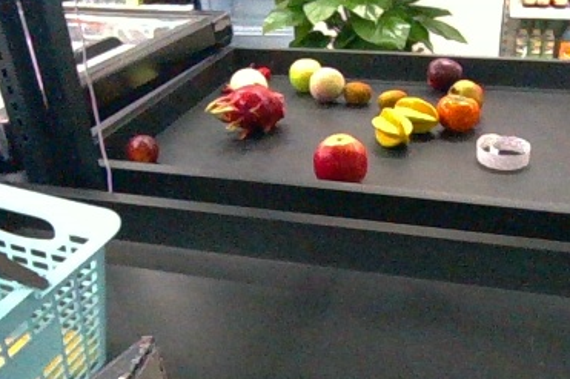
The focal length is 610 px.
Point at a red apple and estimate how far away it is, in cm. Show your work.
Position in the image: (341, 154)
Edges: (314, 158), (366, 158)
Apparent size = 366 - 314 = 52 px
Actual size ≈ 9.2 cm
Distance = focal length × actual size / apparent size = 610 × 9.2 / 52 = 107.9 cm
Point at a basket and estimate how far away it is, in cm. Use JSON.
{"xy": [0, 349], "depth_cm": 46.1}
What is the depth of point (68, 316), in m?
0.543
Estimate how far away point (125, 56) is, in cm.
129.8
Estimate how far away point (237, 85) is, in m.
1.370
